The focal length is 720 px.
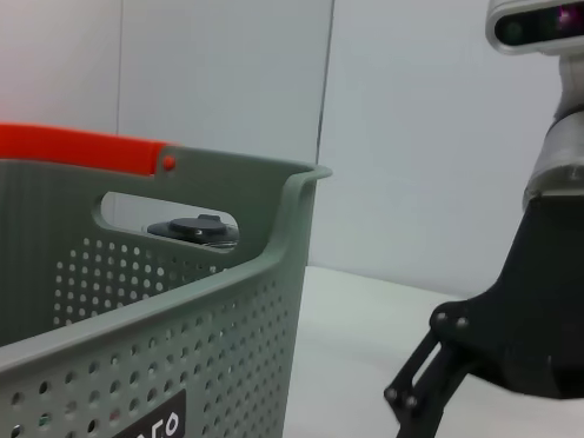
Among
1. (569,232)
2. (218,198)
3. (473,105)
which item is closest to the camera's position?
(569,232)

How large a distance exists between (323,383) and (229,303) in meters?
0.30

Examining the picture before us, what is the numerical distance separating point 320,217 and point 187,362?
675mm

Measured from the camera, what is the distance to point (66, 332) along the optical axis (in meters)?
0.21

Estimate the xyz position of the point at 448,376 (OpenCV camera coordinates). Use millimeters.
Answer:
(73, 74, 342)

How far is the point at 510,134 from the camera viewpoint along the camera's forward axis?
847 mm

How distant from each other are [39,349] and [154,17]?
0.47 metres

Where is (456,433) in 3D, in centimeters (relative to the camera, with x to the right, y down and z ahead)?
(11.9, 15.6, 53.0)

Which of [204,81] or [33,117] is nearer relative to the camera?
[33,117]

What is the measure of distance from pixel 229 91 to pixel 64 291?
31.2cm

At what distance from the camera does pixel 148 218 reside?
2.171 feet

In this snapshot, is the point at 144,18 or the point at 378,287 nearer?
the point at 144,18

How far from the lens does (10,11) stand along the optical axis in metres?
0.48

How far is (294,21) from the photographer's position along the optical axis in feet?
2.73

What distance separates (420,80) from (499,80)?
0.294ft

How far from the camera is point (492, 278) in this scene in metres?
0.88

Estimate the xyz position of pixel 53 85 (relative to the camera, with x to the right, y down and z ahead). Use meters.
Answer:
(-0.177, -0.099, 0.527)

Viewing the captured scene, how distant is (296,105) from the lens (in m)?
0.87

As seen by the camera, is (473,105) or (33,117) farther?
(473,105)

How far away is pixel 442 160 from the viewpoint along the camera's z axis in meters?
0.88

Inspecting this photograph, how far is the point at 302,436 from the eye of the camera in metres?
0.50

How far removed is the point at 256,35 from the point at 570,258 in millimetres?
501

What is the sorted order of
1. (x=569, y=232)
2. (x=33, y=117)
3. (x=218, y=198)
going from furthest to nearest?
1. (x=33, y=117)
2. (x=218, y=198)
3. (x=569, y=232)
